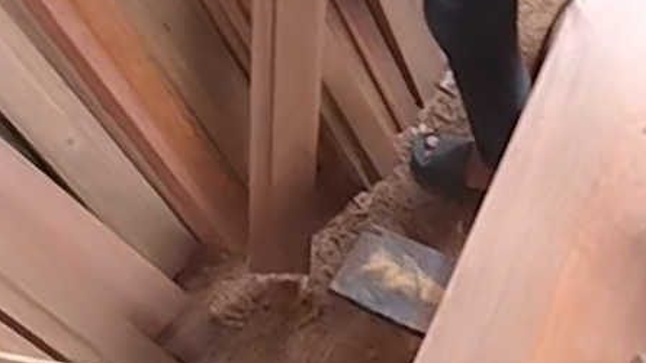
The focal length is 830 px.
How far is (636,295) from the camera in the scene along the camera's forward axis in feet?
2.568

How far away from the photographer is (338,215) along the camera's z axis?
1649 millimetres

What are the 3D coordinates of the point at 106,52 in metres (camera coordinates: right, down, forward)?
(-0.340, -0.209, 1.448)

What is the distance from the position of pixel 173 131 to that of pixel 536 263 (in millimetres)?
881

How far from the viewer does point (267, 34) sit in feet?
4.104

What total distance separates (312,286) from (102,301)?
0.352 m

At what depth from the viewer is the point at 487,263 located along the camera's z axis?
2.729 feet

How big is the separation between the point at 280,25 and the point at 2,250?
0.513 meters

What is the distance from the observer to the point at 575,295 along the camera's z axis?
0.798m

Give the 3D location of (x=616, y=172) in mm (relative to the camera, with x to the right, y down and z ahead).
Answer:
(315, -10, 858)

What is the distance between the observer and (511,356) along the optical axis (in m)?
0.783

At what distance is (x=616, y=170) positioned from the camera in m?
0.859

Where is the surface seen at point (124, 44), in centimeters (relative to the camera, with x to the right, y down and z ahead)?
(-31.5, -22.5, 145.7)

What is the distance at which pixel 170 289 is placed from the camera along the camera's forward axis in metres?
1.532

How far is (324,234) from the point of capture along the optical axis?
1628 millimetres

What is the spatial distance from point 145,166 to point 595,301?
3.159ft
